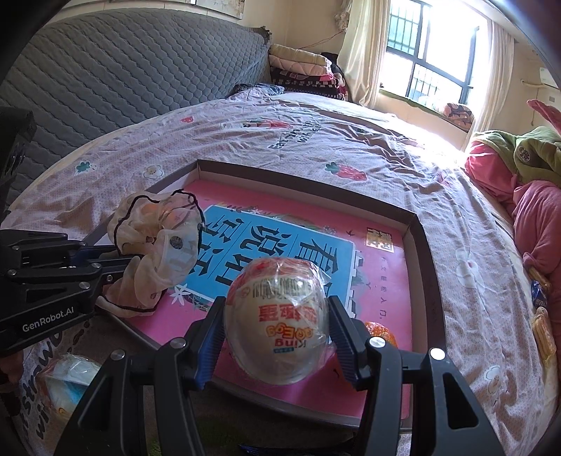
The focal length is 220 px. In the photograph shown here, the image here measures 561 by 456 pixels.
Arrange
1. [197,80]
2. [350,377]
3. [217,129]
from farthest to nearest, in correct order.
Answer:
[197,80]
[217,129]
[350,377]

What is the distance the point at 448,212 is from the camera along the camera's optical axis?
0.964 feet

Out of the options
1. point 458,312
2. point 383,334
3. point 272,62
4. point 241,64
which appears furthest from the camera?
point 272,62

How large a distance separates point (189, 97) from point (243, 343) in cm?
106.7

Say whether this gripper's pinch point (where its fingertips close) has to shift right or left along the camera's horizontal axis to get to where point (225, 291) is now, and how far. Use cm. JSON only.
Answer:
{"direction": "left", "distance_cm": 4.1}

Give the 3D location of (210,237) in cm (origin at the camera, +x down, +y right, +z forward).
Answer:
(-0.8, -6.5, 19.9)

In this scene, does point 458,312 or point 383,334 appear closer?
point 383,334

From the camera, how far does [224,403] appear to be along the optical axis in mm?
99

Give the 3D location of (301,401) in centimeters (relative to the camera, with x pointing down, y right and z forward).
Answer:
(9.1, 1.3, 10.2)

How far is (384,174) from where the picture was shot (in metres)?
0.362

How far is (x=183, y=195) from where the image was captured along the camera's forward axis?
0.156 meters

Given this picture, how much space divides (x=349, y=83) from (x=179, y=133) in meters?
2.235

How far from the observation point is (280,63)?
4.215 feet

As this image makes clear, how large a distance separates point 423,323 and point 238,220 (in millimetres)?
200

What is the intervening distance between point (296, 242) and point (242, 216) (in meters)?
0.067

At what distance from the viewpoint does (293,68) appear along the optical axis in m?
1.297

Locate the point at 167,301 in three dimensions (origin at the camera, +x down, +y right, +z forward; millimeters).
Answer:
(42, -83, 143)

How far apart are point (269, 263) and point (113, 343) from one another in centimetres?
13.1

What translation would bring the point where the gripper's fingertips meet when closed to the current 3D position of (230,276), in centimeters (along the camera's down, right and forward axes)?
(-1.2, -3.9, 3.8)

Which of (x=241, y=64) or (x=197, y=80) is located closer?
(x=197, y=80)

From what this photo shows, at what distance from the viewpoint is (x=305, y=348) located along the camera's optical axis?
7.9cm

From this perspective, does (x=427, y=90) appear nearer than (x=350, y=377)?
No

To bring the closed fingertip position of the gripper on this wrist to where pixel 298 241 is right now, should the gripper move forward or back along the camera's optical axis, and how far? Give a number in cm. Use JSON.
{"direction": "forward", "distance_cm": 7.7}

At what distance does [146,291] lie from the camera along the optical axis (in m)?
0.114

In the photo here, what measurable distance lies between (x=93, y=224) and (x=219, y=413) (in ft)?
0.884

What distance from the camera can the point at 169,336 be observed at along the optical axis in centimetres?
12.4

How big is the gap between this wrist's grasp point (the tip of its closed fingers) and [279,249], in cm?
7.4
